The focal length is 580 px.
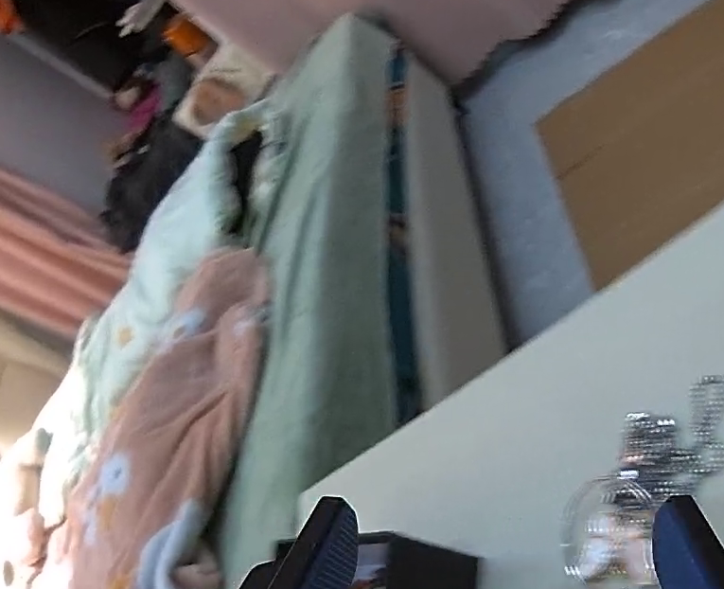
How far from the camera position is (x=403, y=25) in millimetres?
1438

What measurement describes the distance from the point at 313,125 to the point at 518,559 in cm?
88.1

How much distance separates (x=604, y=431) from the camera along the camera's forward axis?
0.23 metres

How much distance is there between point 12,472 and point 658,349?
5.617 ft

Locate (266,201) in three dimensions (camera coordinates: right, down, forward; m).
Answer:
(-0.153, -0.146, 0.902)

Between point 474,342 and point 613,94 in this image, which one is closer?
point 474,342

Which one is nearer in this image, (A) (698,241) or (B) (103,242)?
(A) (698,241)

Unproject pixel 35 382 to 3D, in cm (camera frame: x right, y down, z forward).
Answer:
(-143.5, 32.0, 222.2)

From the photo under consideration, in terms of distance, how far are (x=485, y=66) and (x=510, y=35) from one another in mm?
166

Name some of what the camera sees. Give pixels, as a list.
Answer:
- chain [650, 478]

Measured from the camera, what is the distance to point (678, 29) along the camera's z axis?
1006 millimetres

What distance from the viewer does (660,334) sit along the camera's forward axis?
231 millimetres

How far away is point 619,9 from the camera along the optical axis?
48.36 inches

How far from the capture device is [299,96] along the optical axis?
3.980 feet

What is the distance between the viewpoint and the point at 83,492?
3.278 feet

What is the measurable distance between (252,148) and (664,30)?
87.7cm

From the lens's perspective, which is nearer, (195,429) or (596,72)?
(195,429)

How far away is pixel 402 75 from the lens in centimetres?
131.1
